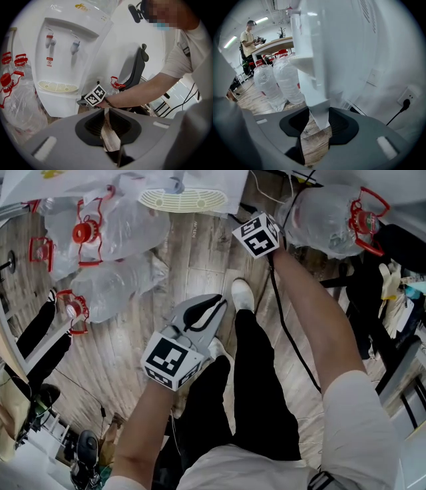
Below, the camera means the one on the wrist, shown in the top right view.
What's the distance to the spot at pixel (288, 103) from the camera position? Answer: approx. 49.4 cm
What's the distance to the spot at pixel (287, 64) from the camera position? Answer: approx. 29.2 cm
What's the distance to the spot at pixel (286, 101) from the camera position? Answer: approx. 49.2 cm
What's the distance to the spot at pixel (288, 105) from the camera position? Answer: approx. 47.6 cm
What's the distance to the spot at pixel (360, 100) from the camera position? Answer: approx. 29.6 cm
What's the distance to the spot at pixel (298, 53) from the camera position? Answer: approx. 21.3 cm
